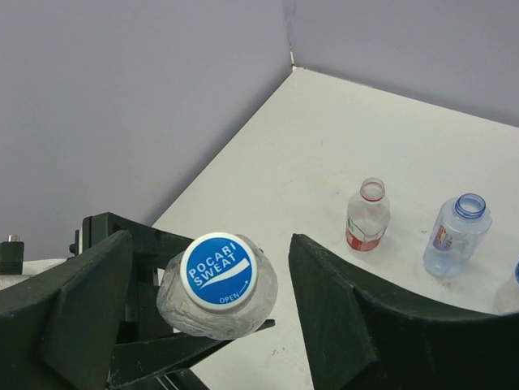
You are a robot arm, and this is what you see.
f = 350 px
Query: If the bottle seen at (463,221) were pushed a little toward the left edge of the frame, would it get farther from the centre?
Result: No.
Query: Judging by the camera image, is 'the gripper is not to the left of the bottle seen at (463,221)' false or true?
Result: False.
